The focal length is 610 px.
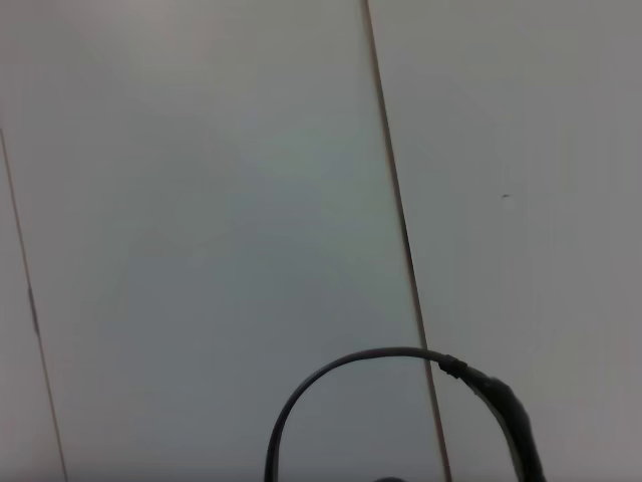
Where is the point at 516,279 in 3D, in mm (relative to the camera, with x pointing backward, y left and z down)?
(-436, -135, 27)

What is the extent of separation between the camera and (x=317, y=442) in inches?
20.22

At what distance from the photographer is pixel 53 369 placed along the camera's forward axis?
24.56 inches

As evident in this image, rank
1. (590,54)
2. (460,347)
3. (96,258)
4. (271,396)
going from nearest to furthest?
1. (590,54)
2. (460,347)
3. (271,396)
4. (96,258)

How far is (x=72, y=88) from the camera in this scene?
23.31 inches

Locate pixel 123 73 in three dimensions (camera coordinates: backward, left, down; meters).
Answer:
(-0.568, 0.189, -0.156)

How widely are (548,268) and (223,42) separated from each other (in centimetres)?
32.2

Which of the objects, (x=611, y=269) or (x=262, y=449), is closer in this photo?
(x=611, y=269)

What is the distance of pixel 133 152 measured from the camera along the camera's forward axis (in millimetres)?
572

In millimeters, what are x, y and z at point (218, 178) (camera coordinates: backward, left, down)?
(-531, 96, -56)

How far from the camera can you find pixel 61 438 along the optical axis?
0.627 meters

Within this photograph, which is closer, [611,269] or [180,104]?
[611,269]

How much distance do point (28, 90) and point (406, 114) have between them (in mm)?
394

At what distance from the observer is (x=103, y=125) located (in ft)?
1.913

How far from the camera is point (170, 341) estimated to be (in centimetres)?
57.0

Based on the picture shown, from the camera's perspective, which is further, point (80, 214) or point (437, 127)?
point (80, 214)

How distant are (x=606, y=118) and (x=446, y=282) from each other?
15.4 centimetres

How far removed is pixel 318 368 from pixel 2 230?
36.9 cm

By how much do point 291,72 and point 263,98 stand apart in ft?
0.108

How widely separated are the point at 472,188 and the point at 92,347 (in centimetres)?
40.4

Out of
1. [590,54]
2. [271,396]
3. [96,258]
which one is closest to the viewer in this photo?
[590,54]

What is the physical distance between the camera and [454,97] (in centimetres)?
43.5

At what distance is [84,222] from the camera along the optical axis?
60.0 cm
